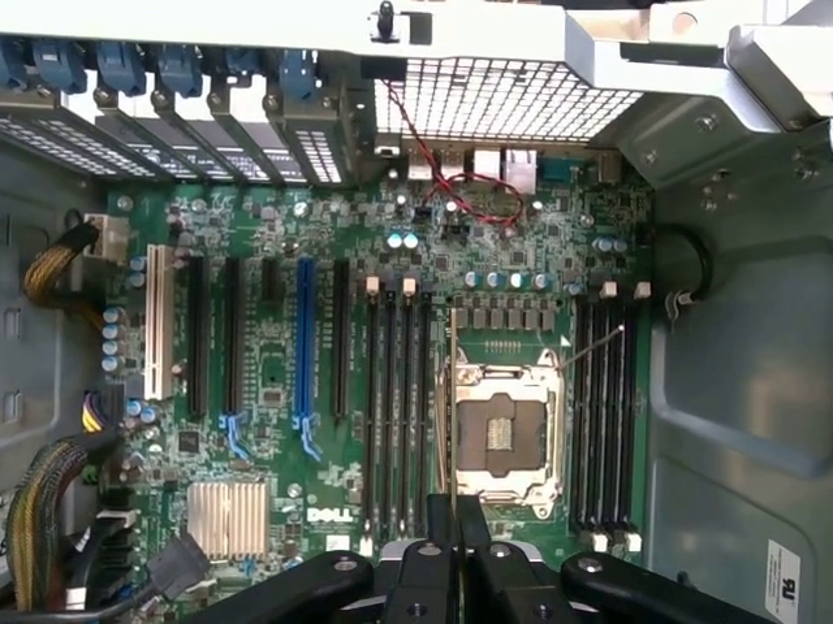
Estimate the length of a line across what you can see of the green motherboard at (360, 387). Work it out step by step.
Real span ≈ 30.7 cm
Edge pixels: (127, 400), (646, 373)
Span in pixels = √((646 - 127)² + (400 - 373)²) = 520 px
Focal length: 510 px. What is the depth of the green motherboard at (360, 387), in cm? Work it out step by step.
Distance from the camera = focal length · real span / span in pixels = 510 · 30.7 / 520 = 30.1 cm
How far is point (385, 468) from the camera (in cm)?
30.0
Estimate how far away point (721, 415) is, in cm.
24.9
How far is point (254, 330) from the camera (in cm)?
29.9
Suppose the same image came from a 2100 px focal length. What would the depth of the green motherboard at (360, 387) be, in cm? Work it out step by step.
Distance from the camera = focal length · real span / span in pixels = 2100 · 30.7 / 520 = 124.0 cm
